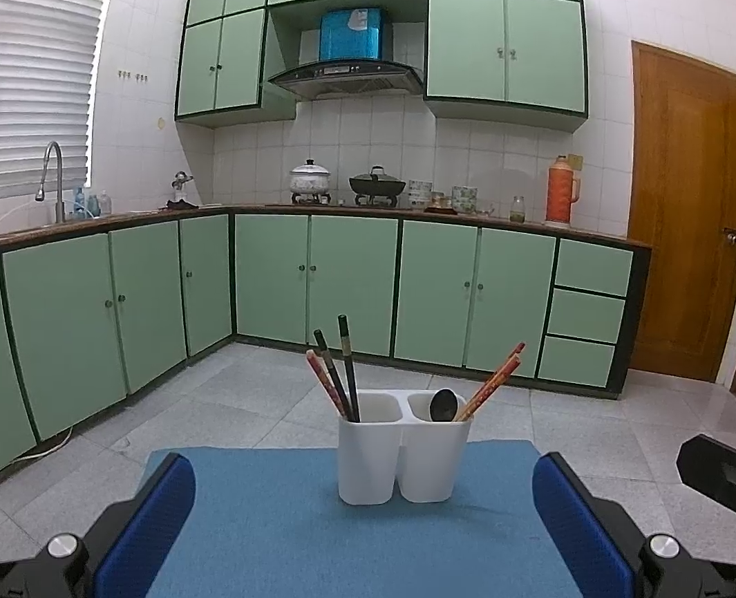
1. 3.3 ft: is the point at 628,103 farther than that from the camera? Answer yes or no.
yes
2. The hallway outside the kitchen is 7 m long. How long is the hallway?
7 m
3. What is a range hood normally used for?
Removing smoke and cooking fumes
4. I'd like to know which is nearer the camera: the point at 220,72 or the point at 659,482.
point at 659,482
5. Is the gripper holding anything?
No, the gripper is open and isn't holding anything.
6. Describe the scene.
This is a kitchen with green cabinets, white tiled walls and a pale tiled floor. A white holder with chopsticks and a dark spoon stands on a blue surface in front of the open gripper. Pots sit on the stove in the background, and there is a brown wooden door on the right.
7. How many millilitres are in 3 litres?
There are 3,000 millilitres in 3 litres.
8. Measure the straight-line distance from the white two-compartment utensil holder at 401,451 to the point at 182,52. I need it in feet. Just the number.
9.2
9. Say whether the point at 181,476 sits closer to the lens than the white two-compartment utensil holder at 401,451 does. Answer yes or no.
yes
